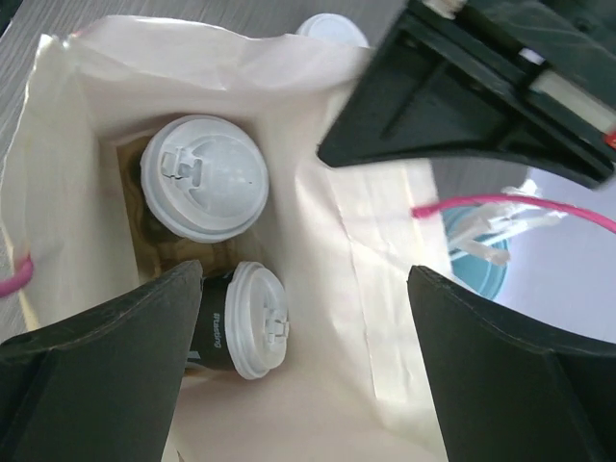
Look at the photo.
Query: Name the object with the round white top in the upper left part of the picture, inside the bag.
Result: A cup with a white lid
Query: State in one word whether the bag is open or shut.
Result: Open
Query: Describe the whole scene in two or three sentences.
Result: The camera looks down into an open white paper bag with pink handles, which holds two cups with white lids, one of them visibly black with white lettering. Dark gripper parts show at the bottom corners, and another dark mechanical object reaches in from the upper right. Outside the bag are another round white lid at the top and a light blue round container with clear or white plastic items at the right.
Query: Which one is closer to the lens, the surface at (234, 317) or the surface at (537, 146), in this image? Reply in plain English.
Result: Pretty sure it's the surface at (537, 146).
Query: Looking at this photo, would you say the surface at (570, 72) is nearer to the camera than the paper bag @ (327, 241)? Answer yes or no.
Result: Yes
